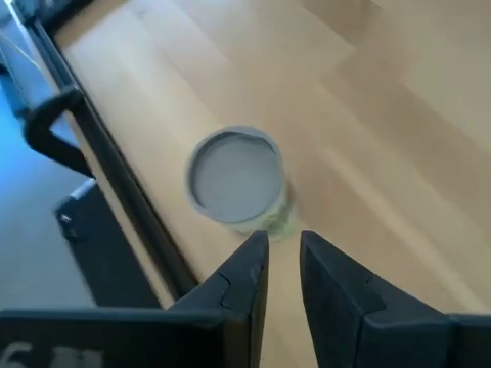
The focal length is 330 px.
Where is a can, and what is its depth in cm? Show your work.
Pixel: (236, 183)
Endpoints: (189, 191), (285, 178)
Size in the image = √((285 - 189)² + (191 - 178)²) = 97 px
Actual size ≈ 6.3 cm
Distance = focal length × actual size / size in the image = 330 × 6.3 / 97 = 21.4 cm
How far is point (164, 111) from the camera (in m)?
0.351
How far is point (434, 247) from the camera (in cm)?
24.0
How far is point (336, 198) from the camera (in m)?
0.271
